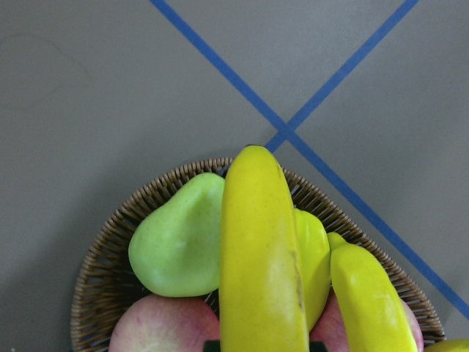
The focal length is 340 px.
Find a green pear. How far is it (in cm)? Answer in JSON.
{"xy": [174, 243], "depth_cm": 22.5}
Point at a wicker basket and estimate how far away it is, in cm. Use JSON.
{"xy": [108, 286], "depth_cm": 26.1}
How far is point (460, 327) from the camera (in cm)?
31.8
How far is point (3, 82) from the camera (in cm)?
29.1
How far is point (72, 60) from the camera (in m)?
0.30
